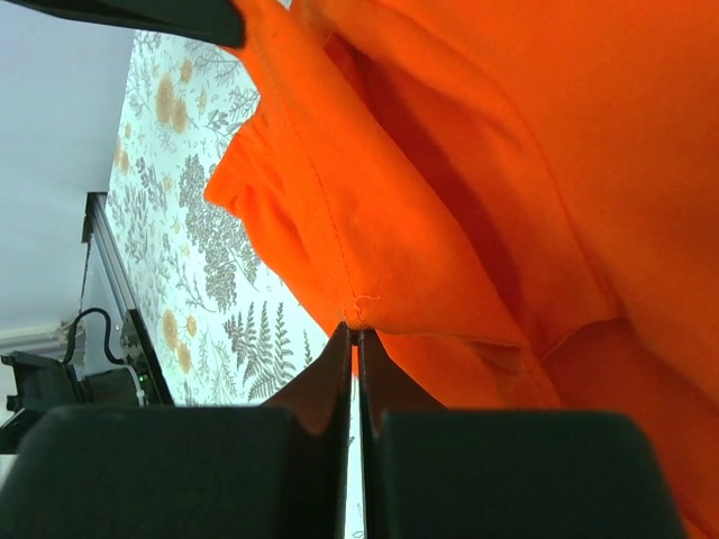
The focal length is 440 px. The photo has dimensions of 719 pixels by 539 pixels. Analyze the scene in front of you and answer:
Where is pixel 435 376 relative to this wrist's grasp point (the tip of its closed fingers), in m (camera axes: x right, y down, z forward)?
(0.029, 0.018, 0.013)

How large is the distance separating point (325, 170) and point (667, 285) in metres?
0.11

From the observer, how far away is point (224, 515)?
2.9 cm

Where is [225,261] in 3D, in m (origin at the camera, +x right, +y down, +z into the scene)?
(-0.104, -0.010, 0.340)

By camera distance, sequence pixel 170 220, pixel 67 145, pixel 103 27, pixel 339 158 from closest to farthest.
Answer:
pixel 339 158 → pixel 170 220 → pixel 103 27 → pixel 67 145

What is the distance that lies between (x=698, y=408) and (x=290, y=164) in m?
0.15

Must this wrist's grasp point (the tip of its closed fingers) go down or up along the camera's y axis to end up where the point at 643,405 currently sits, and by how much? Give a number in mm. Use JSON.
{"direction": "down", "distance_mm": 20}

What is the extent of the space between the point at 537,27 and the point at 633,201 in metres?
0.07

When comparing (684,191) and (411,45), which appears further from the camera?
(411,45)

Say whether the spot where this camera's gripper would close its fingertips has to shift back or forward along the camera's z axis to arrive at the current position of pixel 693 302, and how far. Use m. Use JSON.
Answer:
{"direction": "back", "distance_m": 0.031}

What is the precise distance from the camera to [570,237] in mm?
141

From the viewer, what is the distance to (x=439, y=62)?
16.8cm

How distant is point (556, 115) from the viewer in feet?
0.47

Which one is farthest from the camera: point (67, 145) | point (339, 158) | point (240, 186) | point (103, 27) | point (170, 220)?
point (67, 145)

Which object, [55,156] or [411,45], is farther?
[55,156]

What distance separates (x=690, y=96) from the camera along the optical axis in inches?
4.62

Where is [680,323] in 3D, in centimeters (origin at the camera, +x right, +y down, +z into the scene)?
(8.9, 1.4, 12.1)

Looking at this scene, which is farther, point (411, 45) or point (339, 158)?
point (411, 45)

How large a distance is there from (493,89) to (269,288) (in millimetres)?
191

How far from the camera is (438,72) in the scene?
169mm

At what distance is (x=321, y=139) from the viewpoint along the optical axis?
0.15 meters

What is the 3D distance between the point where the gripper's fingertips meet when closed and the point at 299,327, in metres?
0.13

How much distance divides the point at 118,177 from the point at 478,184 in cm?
51.3

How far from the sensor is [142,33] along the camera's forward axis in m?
0.45

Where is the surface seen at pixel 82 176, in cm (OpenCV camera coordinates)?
(-37.8, -13.3, 59.5)

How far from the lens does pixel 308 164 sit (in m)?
0.15

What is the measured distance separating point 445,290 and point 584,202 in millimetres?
51
